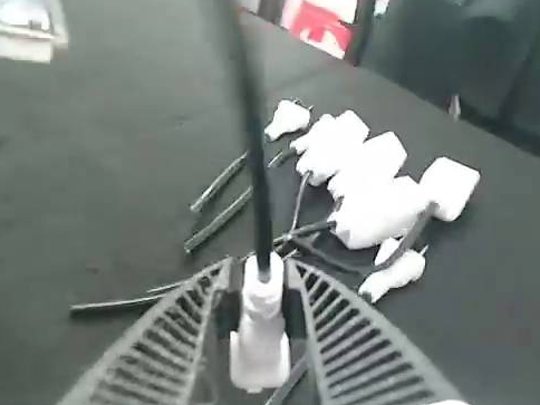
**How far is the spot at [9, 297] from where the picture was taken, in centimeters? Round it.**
21

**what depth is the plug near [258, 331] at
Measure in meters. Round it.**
0.12

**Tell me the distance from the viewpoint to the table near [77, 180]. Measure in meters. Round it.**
0.27

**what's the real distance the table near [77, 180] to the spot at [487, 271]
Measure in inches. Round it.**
9

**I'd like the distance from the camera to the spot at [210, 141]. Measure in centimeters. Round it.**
32

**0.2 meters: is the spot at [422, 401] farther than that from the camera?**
no

